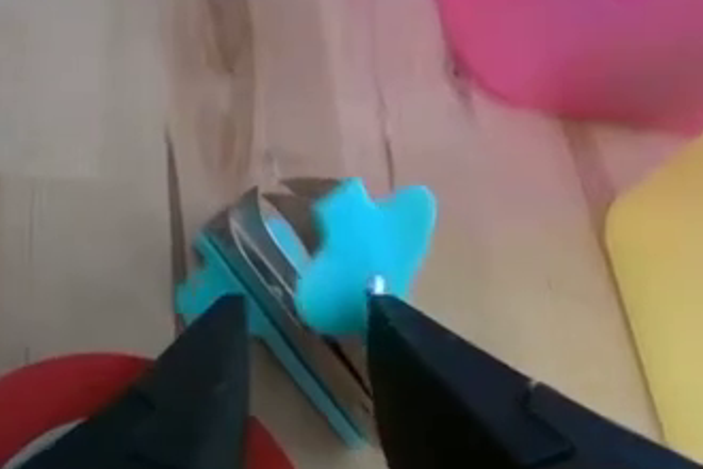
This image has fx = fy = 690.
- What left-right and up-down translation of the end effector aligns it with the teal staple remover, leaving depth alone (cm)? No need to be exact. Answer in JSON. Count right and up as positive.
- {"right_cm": 0, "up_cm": 1}
